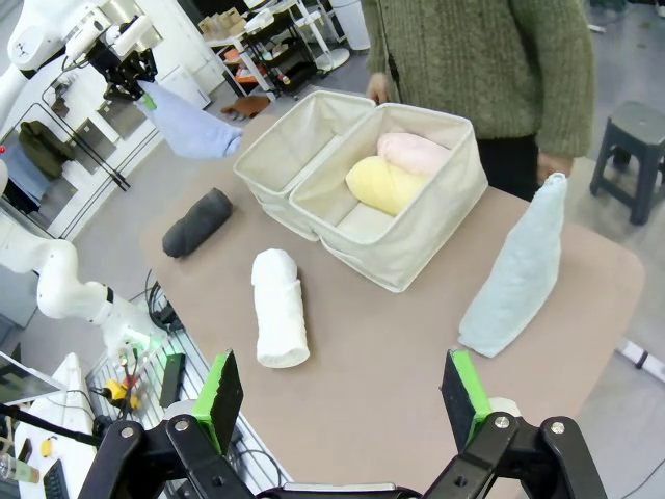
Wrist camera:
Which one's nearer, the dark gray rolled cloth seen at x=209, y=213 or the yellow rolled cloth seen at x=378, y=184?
yellow rolled cloth
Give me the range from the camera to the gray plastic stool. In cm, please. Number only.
105.7
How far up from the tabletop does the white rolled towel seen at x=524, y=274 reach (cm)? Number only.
20.1
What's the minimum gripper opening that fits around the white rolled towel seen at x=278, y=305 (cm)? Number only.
8.0
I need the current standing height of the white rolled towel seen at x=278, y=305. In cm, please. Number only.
7.7
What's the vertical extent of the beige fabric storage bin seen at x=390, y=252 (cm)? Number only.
13.9
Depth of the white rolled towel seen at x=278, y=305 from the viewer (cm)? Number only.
61.4
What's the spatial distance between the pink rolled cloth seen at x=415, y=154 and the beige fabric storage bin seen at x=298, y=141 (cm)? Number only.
32.1
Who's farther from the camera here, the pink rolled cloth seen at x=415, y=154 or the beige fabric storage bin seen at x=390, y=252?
pink rolled cloth
